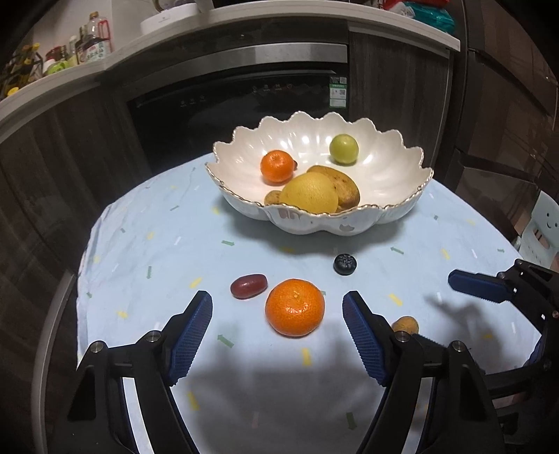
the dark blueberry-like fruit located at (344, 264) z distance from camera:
19 cm
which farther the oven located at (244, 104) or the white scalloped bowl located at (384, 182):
the oven
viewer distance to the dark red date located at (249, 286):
18 cm
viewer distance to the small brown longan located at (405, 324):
13 cm
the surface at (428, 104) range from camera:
41 cm
